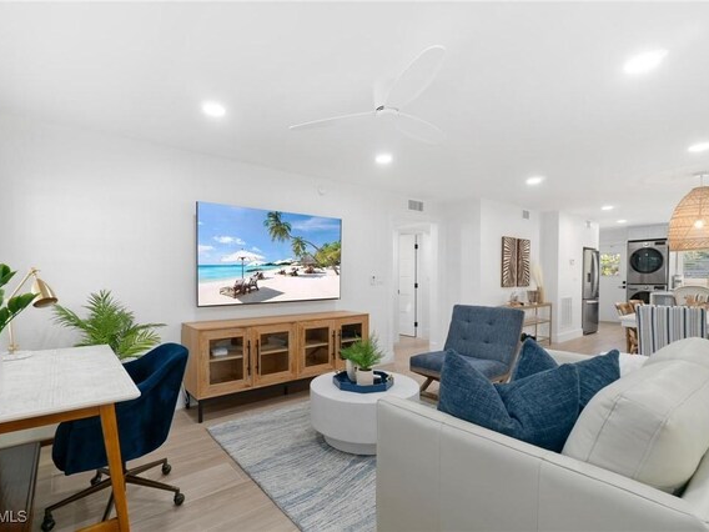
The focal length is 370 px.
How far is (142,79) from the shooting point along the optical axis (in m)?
2.14

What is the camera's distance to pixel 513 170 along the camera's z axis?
13.6 feet

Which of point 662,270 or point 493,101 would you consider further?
point 662,270

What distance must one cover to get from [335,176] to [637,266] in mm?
8341

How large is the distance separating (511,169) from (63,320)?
4.44 meters

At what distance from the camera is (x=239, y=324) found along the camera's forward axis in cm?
336

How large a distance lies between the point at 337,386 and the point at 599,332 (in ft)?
24.3

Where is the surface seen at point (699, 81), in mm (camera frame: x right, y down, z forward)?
(2037, -1089, 2254)

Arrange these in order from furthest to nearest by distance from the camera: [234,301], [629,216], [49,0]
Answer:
[629,216]
[234,301]
[49,0]

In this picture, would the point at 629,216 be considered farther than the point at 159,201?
Yes

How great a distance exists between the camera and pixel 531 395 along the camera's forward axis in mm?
1255

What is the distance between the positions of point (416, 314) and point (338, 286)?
292 cm

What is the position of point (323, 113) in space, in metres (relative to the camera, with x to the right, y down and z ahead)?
(-0.22, -1.09, 2.62)

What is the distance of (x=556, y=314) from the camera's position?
6806 mm

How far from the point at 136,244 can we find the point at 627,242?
34.5 ft

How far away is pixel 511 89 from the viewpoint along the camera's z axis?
7.60ft

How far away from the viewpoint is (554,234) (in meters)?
6.86

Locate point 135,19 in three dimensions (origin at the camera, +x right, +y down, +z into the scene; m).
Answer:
(-1.00, -1.13, 1.64)

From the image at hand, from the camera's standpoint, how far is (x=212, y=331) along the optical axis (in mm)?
3139

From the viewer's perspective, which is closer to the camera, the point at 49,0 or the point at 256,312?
the point at 49,0

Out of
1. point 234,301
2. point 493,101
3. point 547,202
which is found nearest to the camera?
point 493,101

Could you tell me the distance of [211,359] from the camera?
3171 mm

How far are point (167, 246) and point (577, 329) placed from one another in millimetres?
7383
